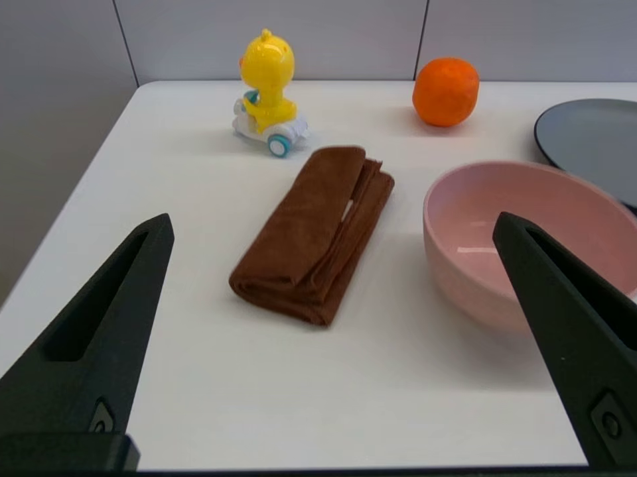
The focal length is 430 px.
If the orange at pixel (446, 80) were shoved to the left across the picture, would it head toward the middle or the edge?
the middle
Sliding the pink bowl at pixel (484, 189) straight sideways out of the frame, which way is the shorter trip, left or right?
right
